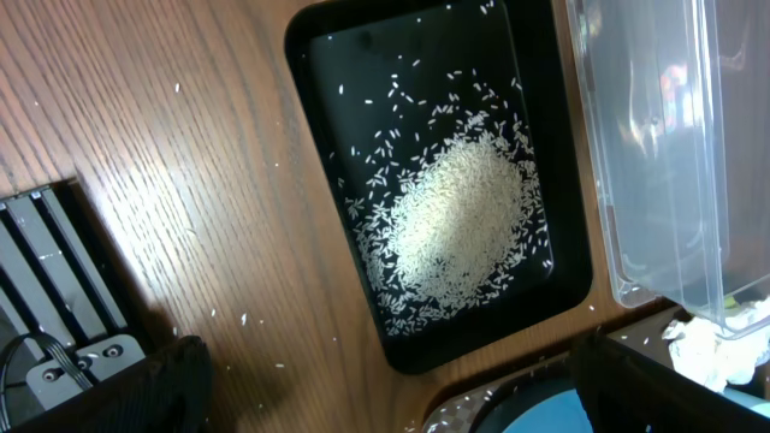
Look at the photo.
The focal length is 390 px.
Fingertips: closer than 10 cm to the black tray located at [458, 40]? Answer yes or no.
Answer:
No.
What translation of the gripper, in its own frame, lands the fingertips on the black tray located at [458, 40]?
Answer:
Right: 5.4 cm / up: 6.3 cm / forward: 25.6 cm.
